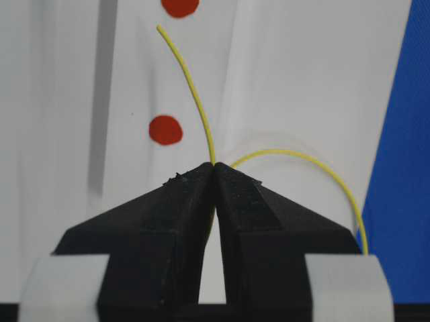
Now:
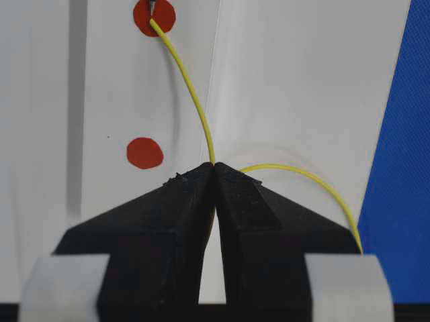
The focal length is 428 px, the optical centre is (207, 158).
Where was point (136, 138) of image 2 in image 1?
[157, 116]
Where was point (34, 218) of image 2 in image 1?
[55, 195]
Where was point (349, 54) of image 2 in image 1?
[357, 49]
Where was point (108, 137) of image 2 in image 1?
[132, 114]
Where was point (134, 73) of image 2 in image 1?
[160, 55]
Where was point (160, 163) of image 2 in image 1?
[181, 139]
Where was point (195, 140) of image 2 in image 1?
[212, 120]
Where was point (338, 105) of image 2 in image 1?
[346, 97]
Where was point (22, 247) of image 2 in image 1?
[41, 223]
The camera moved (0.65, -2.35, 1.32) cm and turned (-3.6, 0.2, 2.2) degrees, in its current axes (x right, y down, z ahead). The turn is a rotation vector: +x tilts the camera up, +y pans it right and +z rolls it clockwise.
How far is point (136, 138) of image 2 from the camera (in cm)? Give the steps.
In image 1: (157, 116)
Lens distortion: small
With the camera's turn undone = (157, 116) rotated by (3.6, -0.2, -2.2) degrees = (153, 91)
Shift in y = 91 − 138 = -47 px
Pixels from centre = 91 − 158 = -67 px
Depth = (focal length × move down − pixels from centre × move ahead) ÷ shift = (428 × (-2.35) − (-67) × 1.32) ÷ (-47) = (-1005.8 − (-88.44)) ÷ (-47) = -917.36 ÷ (-47) = 19.5 cm
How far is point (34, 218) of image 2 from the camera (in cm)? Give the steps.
In image 1: (55, 195)
Lens distortion: small
With the camera's turn undone = (55, 195) rotated by (3.6, -0.2, -2.2) degrees = (55, 174)
Shift in y = 174 − 218 = -44 px
Pixels from centre = 174 − 158 = 16 px
Depth = (focal length × move down − pixels from centre × move ahead) ÷ shift = (428 × (-2.35) − 16 × 1.32) ÷ (-44) = (-1005.8 − 21.12) ÷ (-44) = -1026.92 ÷ (-44) = 23.3 cm
